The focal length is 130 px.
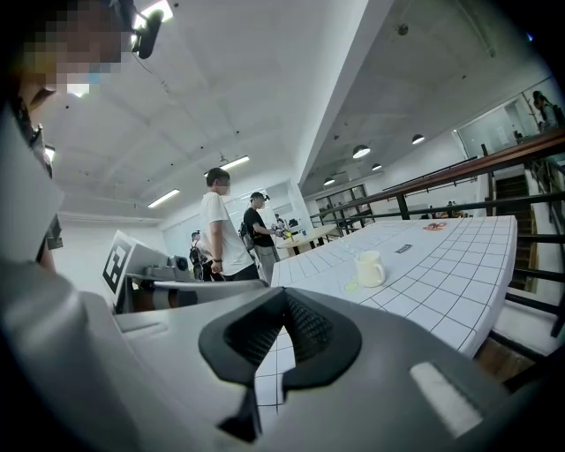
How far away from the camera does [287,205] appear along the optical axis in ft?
14.532

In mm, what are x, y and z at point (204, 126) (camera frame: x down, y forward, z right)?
(-2169, 2372, -1806)

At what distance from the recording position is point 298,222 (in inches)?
176.29

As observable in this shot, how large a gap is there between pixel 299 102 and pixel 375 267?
2.626 meters

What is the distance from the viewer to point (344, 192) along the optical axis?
17.654ft

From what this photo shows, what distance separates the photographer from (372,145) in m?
4.520

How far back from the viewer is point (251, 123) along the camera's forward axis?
9.111 feet

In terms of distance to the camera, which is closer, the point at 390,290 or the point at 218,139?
the point at 390,290

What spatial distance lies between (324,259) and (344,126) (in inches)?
165.44

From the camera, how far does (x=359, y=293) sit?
327mm

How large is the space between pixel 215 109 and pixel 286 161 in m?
2.473

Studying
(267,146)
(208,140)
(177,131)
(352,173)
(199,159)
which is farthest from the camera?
(352,173)

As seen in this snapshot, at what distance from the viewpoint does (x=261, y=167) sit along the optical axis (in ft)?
13.167

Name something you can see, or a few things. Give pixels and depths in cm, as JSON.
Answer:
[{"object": "cup", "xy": [370, 267], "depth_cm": 33.8}]

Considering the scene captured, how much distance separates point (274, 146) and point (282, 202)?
72.86 inches

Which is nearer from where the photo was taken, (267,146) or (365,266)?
(365,266)

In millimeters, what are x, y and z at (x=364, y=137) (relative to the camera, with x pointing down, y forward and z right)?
(-3059, 3896, 2856)

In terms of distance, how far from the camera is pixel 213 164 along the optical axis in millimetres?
3764
